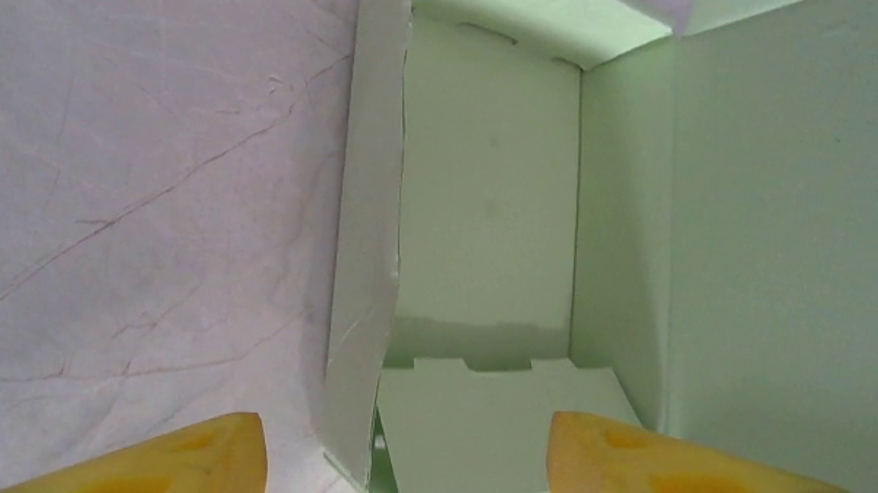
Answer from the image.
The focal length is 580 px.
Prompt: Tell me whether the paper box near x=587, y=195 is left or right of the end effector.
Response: right

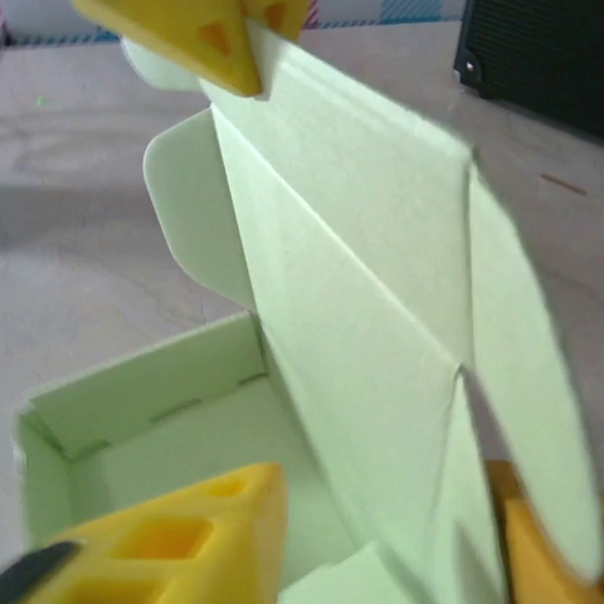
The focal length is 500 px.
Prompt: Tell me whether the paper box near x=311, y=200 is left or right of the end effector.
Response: left

